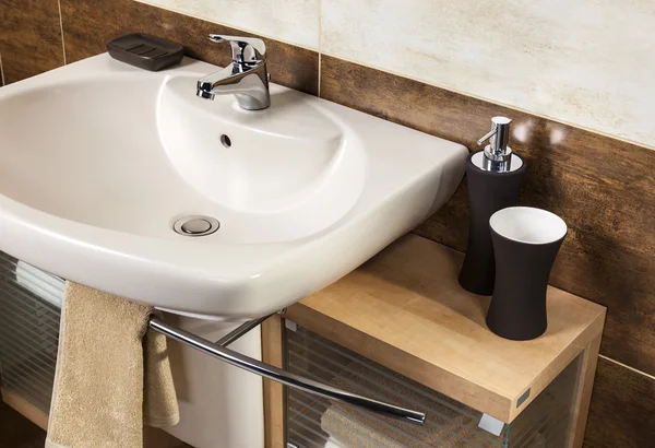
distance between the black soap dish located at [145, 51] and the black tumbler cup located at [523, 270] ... 0.61 m.
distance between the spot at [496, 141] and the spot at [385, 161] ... 0.13 m.
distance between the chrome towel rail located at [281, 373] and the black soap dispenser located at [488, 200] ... 0.29 m.
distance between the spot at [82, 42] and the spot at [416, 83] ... 0.58 m.
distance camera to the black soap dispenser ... 1.45 m.
